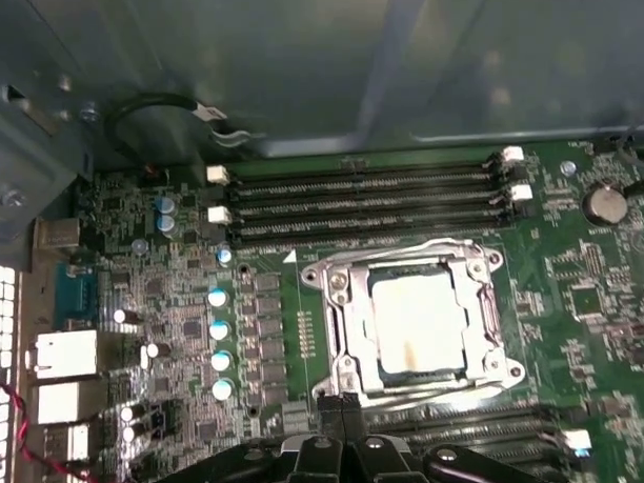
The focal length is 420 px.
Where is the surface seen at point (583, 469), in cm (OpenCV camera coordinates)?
(11.1, 9.7, 17.6)

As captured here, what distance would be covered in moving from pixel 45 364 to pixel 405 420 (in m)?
0.153

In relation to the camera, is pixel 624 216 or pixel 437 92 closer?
pixel 437 92

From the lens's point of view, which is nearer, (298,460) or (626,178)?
(298,460)

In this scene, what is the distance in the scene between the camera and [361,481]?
99 mm

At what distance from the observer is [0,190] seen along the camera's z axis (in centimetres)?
13.0

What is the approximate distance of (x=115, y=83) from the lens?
149 mm

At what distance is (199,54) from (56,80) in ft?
0.160

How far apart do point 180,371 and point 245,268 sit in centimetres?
5.6

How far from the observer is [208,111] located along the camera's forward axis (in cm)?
17.2

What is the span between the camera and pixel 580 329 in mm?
209

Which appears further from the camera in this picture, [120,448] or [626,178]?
[626,178]

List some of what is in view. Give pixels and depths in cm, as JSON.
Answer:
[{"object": "cpu", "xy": [418, 324], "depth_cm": 19.5}]

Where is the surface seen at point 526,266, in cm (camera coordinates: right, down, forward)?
(10.5, 1.3, 21.5)

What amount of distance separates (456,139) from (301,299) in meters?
0.116

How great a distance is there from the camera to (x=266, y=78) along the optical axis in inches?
6.27

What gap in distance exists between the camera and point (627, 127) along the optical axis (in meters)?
0.230

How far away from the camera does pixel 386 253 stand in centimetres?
20.8
